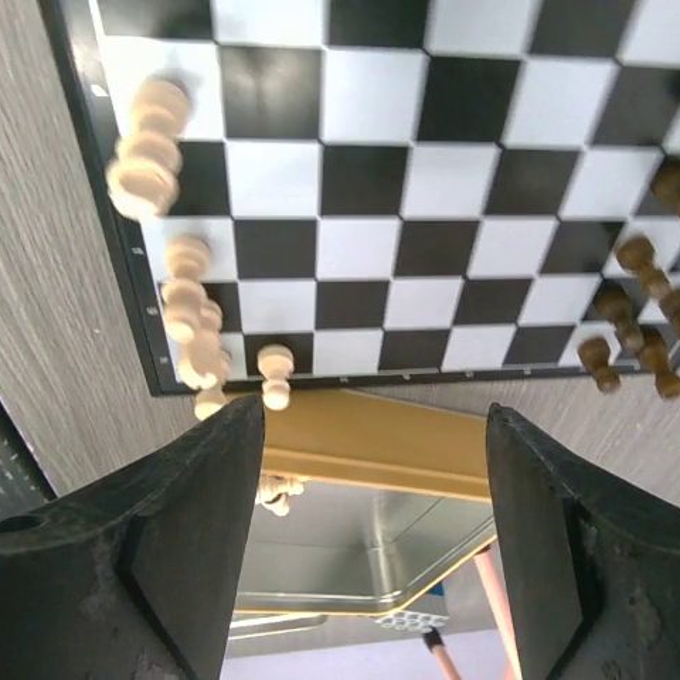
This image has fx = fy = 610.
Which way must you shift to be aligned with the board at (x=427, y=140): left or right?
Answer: right
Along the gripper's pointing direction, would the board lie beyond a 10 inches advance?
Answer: no
